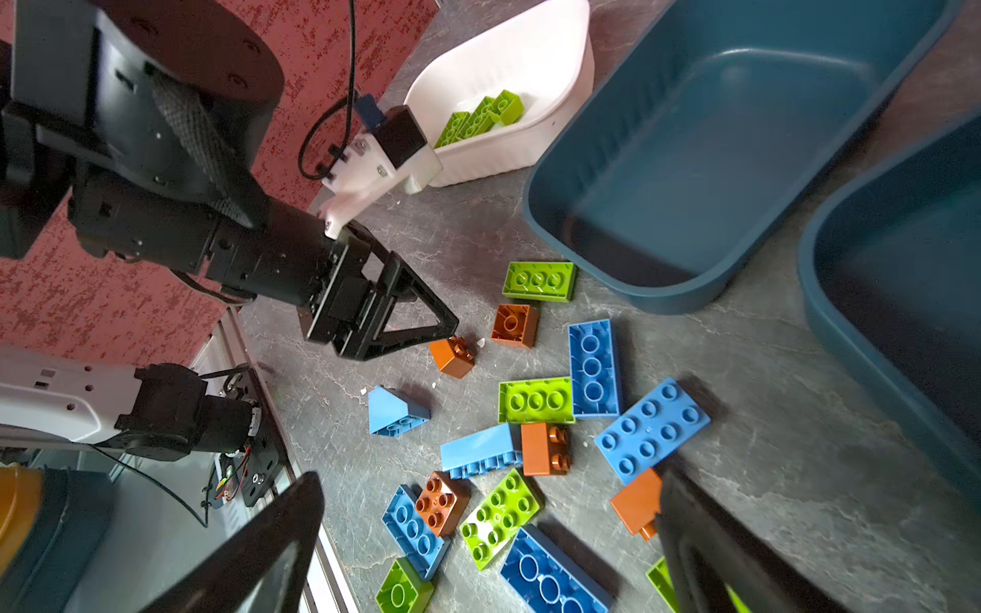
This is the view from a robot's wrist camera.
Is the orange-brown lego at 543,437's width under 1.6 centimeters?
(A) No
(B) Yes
(A) No
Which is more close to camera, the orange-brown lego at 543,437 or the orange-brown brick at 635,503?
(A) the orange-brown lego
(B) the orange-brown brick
(B) the orange-brown brick
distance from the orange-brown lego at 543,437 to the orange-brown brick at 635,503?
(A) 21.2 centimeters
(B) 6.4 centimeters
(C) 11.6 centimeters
(B) 6.4 centimeters
